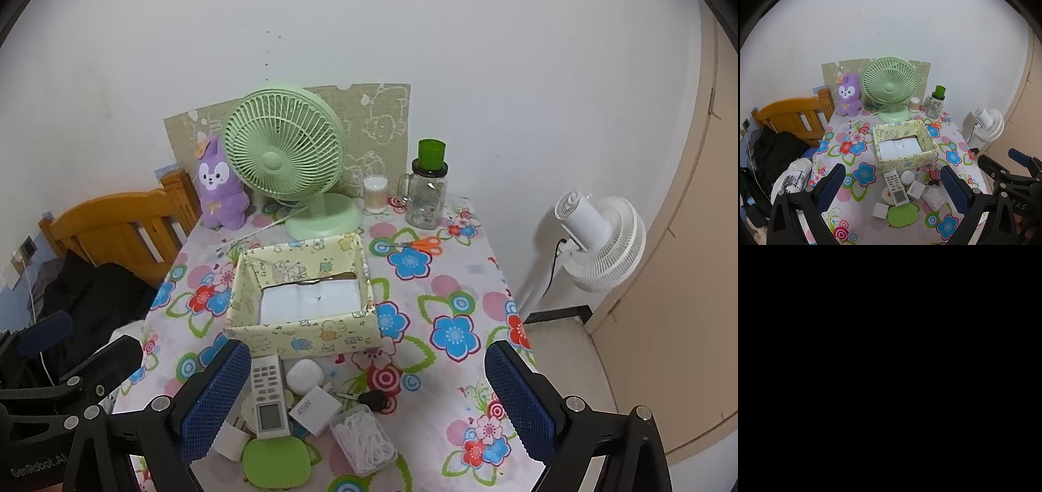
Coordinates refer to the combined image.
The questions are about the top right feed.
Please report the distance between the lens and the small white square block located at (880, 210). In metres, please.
roughly 0.281 m
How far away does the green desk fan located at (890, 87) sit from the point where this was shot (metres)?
roughly 0.400 m
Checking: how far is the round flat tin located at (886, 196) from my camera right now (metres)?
roughly 0.328 m
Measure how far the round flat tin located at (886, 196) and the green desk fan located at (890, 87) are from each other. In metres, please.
roughly 0.376 m
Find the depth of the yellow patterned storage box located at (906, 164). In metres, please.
roughly 0.365 m
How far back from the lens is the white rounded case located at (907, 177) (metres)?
roughly 0.367 m
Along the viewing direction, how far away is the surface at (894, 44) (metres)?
roughly 0.454 m
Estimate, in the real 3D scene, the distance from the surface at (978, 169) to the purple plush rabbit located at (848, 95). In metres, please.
roughly 0.720 m
